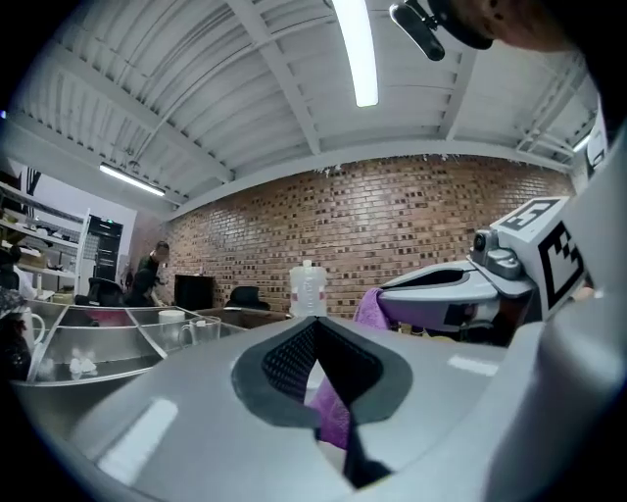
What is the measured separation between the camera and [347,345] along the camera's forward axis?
0.072 m

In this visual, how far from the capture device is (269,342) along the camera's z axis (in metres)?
0.068

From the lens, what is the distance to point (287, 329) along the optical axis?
0.082m

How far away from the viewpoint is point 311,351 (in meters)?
0.091
